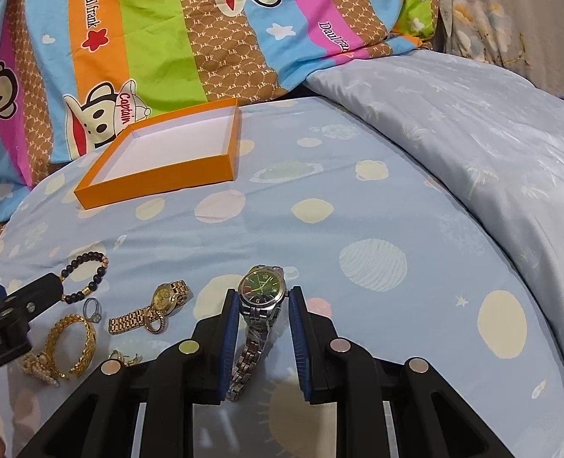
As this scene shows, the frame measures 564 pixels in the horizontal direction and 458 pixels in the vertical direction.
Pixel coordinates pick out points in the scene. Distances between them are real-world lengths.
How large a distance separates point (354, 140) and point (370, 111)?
0.054 m

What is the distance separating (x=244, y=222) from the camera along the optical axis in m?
0.218

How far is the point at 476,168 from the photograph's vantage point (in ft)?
0.641

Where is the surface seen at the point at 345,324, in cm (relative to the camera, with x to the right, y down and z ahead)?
(3.9, 5.7, 14.8)

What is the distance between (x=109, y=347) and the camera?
143 millimetres

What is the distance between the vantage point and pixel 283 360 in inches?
5.33

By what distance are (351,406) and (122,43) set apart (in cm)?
68.6

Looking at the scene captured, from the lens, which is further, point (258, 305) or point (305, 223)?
point (305, 223)

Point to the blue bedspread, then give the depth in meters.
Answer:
(347, 211), 0.215 meters

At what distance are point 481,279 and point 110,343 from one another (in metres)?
0.279

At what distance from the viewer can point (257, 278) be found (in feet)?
0.435

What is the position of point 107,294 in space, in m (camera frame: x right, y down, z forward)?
(-0.143, 0.054, 0.176)

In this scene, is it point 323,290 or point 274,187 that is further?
point 274,187

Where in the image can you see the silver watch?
(262, 287)

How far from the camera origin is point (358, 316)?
150 mm

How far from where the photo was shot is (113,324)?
0.153m

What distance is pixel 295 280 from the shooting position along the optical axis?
173 mm

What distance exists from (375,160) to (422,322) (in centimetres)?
18.5

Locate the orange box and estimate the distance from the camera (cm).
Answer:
[162, 169], 24.6 cm

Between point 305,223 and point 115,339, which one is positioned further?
point 305,223
